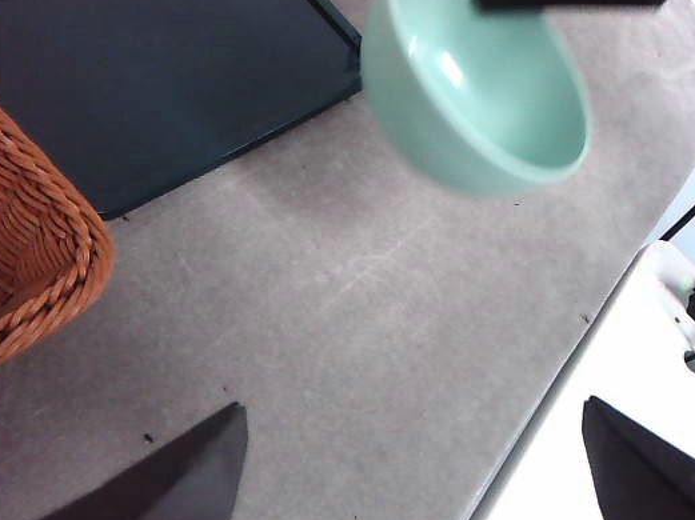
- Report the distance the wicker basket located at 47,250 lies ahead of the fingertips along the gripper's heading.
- 147 mm ahead.
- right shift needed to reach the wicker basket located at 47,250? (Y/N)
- N
